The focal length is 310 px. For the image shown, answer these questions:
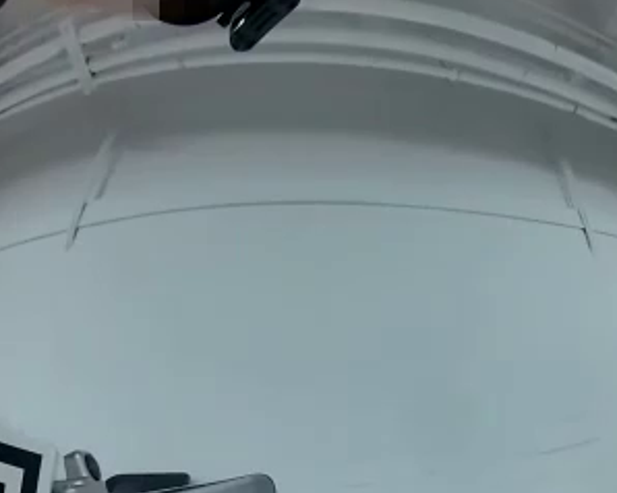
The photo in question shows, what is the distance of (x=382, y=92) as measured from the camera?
191.4cm

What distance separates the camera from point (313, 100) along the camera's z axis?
74.23 inches

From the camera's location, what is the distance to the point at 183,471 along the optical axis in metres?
0.910

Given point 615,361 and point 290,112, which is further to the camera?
point 290,112

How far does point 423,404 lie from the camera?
0.901 m

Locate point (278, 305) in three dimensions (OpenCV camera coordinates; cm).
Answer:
(-11.2, 20.6, 117.7)

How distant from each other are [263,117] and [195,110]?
0.435m

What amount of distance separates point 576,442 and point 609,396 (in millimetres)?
285

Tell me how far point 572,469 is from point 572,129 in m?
2.234

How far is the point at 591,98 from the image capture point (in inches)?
49.01

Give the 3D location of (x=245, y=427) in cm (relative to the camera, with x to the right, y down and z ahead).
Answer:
(-24.3, 55.8, 95.8)

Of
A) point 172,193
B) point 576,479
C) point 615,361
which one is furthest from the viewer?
point 172,193

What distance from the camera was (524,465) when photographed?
70.7 cm

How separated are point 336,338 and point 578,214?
1.436 m

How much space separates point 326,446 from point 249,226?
89.8 centimetres

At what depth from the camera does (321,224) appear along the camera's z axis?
1354 mm

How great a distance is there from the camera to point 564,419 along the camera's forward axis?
762mm

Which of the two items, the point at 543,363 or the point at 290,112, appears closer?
the point at 543,363

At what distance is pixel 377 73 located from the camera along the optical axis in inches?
80.81

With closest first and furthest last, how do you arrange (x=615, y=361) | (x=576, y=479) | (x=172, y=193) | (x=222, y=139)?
1. (x=576, y=479)
2. (x=615, y=361)
3. (x=172, y=193)
4. (x=222, y=139)

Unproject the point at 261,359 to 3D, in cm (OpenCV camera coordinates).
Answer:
(-17.3, 36.8, 107.5)

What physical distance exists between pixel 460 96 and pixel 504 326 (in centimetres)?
157.8

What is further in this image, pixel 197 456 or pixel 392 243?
pixel 392 243
